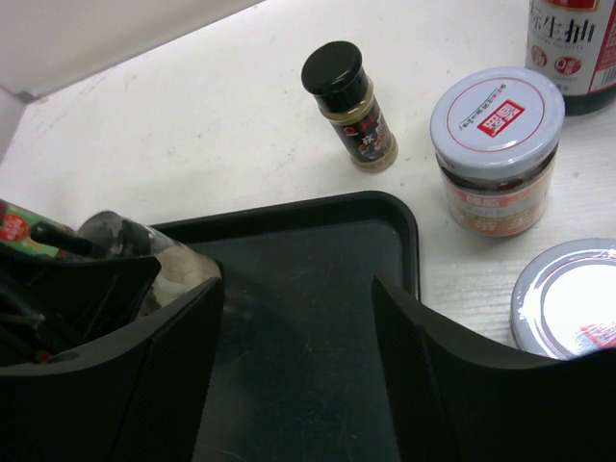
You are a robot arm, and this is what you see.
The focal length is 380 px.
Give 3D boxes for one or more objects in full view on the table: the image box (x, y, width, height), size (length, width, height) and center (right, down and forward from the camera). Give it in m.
- small spice bottle: [430, 67, 135, 170], [0.060, 0.058, 0.095], [0.112, -0.037, 0.226] m
- small spice bottle: [301, 41, 97, 131], [0.038, 0.036, 0.104], [0.036, -0.083, 0.280] m

